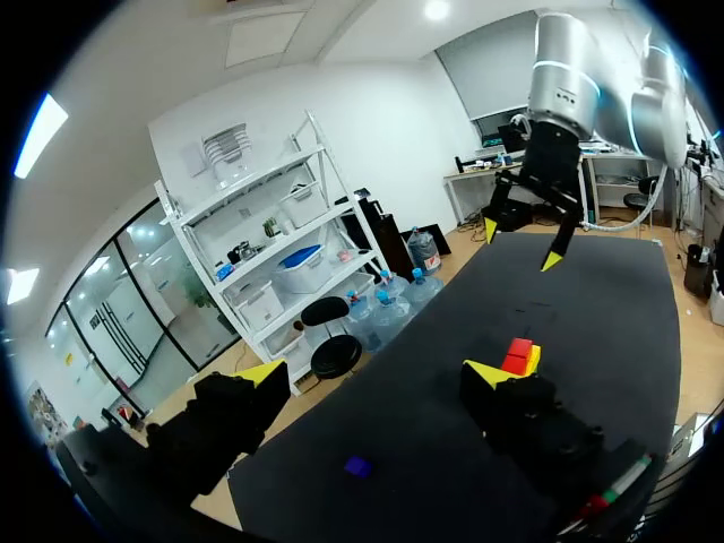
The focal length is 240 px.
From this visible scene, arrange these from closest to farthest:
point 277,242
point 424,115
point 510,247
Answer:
1. point 510,247
2. point 277,242
3. point 424,115

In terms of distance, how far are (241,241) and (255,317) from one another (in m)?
0.679

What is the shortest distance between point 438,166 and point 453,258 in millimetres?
1165

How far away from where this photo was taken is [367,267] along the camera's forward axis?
2.113 metres

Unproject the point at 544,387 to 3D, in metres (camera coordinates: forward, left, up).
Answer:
(0.061, -0.060, -0.039)

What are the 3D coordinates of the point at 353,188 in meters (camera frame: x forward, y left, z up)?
(2.110, 0.185, 0.820)

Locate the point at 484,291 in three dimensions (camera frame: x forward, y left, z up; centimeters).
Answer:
(59.2, -29.9, -4.0)

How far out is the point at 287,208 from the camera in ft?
4.644

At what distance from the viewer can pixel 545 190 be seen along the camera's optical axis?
206 millimetres

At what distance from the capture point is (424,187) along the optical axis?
2.539 m

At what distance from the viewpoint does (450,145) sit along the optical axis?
8.609 feet

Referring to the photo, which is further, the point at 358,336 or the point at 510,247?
the point at 358,336

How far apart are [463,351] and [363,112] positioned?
2.368m

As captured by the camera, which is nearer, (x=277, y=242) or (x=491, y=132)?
(x=277, y=242)

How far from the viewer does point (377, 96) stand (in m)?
1.998

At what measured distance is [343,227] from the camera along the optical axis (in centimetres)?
209.9

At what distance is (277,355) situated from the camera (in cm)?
145.4

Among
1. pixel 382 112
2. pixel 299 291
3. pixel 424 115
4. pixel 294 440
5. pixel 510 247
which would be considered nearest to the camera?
pixel 294 440

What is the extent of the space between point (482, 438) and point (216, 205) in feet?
5.870

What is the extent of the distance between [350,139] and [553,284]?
2.101 m

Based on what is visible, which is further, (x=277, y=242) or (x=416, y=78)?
(x=416, y=78)

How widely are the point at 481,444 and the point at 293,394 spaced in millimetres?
1683

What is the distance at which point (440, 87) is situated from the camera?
2371mm
